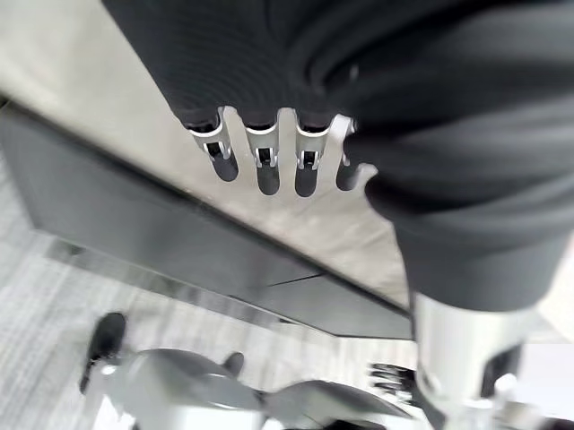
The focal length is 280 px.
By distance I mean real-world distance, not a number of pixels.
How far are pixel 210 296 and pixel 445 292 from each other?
832 mm

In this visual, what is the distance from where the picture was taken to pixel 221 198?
37.2 centimetres

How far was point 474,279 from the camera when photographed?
85mm

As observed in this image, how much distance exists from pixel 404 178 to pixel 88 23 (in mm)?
259

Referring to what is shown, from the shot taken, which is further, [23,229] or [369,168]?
[23,229]

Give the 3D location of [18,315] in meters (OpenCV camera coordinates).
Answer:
(-0.586, 0.179, 0.596)

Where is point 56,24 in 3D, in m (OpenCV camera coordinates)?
(-0.175, -0.155, 0.205)

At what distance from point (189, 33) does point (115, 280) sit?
0.807 metres

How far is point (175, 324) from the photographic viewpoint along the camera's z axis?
2.534ft

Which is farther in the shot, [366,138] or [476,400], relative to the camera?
[476,400]

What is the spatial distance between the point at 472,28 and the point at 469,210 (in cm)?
3.4

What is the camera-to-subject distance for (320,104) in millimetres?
72

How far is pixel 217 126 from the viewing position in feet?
0.430

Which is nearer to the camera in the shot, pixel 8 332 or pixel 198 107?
pixel 198 107

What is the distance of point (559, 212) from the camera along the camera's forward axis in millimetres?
52

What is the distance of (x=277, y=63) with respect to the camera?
0.192 ft

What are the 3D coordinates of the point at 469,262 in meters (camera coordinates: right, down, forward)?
(0.053, 0.009, 0.084)

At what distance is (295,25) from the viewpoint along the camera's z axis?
0.047m

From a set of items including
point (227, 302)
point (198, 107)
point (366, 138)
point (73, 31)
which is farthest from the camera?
point (227, 302)

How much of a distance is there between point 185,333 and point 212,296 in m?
0.125

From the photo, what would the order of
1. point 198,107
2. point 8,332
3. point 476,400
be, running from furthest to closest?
point 8,332 > point 476,400 > point 198,107

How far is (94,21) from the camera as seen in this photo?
19.7 centimetres

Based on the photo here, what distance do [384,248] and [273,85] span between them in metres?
0.379
